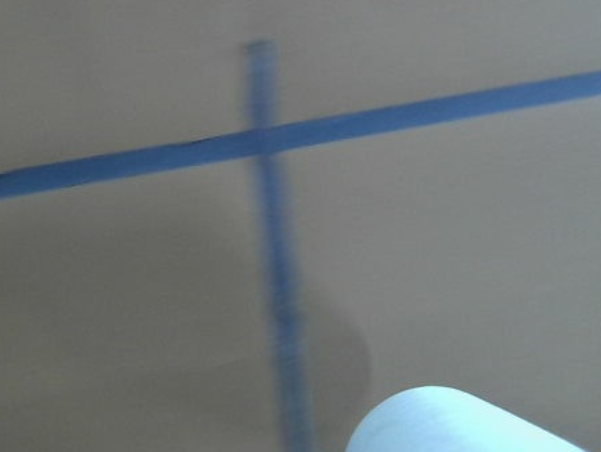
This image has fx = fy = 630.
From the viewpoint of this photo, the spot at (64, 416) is 25 cm away.
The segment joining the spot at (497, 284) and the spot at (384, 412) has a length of 9 cm.
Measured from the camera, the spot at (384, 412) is 20 cm away.
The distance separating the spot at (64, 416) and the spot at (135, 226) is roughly 8 cm.
